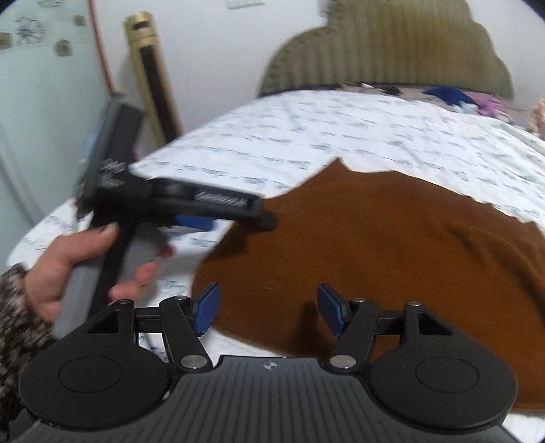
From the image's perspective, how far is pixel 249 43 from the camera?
99.4 centimetres

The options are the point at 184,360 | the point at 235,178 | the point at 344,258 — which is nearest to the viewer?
the point at 184,360

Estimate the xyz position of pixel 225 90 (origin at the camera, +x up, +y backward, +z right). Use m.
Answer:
(0.699, -1.134, -0.234)

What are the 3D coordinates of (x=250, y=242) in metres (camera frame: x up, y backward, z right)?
(-0.014, -0.256, -0.021)

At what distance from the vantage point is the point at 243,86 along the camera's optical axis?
1.13 metres

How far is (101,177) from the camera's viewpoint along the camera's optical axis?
5.59 inches

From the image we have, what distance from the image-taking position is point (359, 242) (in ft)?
0.80

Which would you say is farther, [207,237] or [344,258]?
[207,237]

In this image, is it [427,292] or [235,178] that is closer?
[427,292]

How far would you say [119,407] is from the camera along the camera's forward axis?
37mm

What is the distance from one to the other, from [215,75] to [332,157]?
3.338ft

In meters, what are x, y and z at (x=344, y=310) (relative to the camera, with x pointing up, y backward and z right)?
(-0.032, -0.093, 0.029)

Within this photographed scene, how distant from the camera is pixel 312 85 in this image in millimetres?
1125

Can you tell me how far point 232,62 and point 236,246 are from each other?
1162mm

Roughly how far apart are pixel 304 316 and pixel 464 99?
1236 mm

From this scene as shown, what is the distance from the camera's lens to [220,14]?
872 mm

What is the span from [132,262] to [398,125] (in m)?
0.56

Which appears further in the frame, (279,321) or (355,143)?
(355,143)

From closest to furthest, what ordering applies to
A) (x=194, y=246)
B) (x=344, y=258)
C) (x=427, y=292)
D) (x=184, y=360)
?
(x=184, y=360), (x=427, y=292), (x=344, y=258), (x=194, y=246)

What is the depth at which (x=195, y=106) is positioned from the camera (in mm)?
1154

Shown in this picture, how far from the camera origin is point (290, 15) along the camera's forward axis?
0.92 m

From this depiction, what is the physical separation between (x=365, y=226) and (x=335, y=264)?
6.4cm

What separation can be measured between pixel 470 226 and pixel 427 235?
6.6 centimetres
